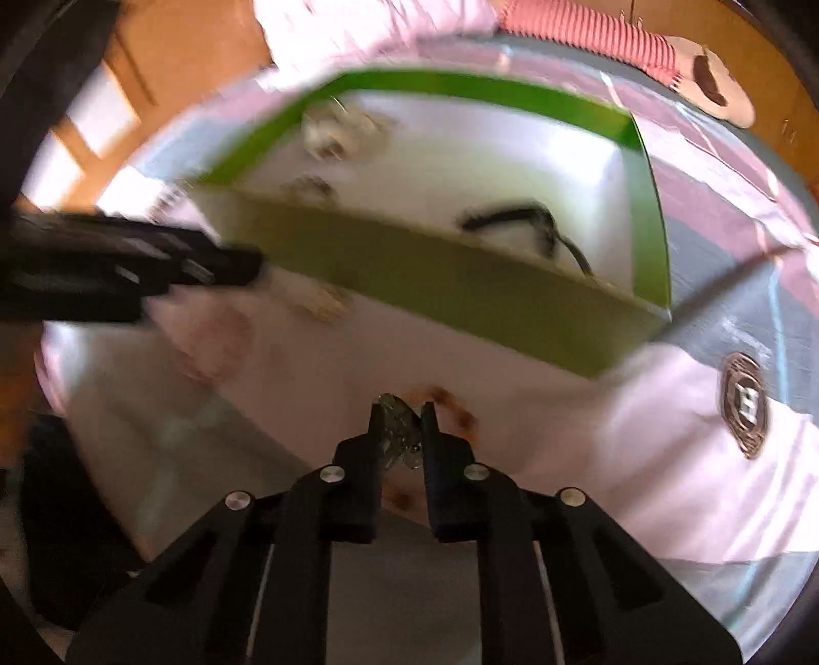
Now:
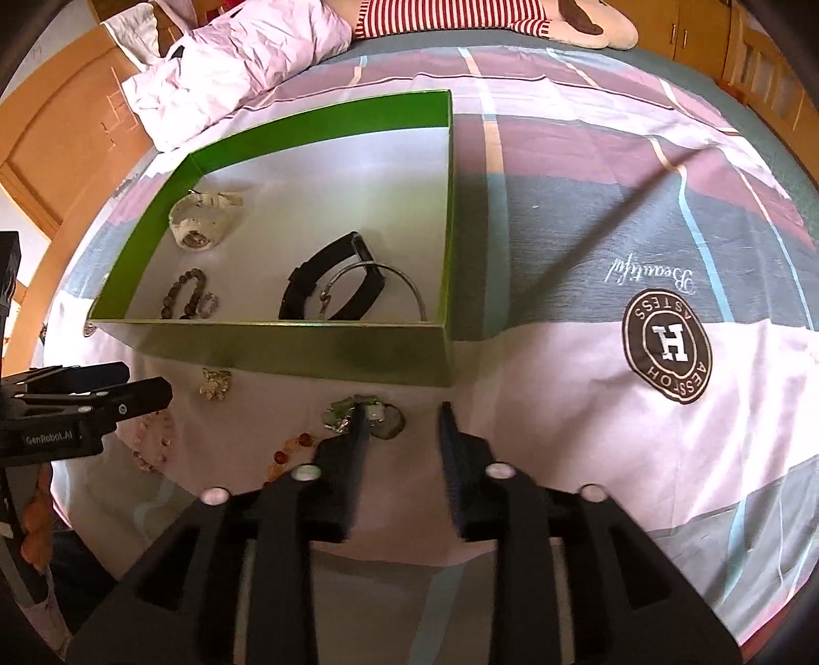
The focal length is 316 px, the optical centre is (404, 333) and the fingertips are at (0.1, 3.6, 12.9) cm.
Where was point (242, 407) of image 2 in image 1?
[352, 339]
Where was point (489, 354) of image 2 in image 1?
[633, 360]
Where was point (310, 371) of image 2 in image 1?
[461, 320]
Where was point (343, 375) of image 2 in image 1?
[499, 336]
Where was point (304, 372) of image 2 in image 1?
[452, 319]
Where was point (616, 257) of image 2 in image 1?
[724, 315]
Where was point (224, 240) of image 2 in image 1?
[359, 163]
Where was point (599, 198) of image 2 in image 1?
[716, 258]
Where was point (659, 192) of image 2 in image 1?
[759, 272]
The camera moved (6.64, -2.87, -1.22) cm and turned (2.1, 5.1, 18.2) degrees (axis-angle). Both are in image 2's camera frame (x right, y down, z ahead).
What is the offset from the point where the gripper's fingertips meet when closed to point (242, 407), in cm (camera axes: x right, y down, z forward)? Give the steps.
Same point in image 1: (352, 339)
Lens distortion: too large to triangulate
Depth ~ 18.2 cm
Right of the camera ~ -10.5 cm
Down from the camera ~ 4.8 cm
From the fingertips = (right, down, depth) - fingertips = (-10.5, 4.8, 18.2) - (0.1, 3.6, 12.9) = (-10.6, 1.2, 5.3) cm
Between the fingers? no
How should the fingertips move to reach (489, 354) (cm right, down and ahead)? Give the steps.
Same point in image 1: (633, 360)
Lens distortion: too large to triangulate
Depth ~ 16.9 cm
Right of the camera ~ 4.7 cm
Down from the camera ~ 1.1 cm
From the fingertips = (right, down, depth) - fingertips = (4.7, 1.1, 16.9) - (0.1, 3.6, 12.9) = (4.6, -2.5, 4.0) cm
Between the fingers? no
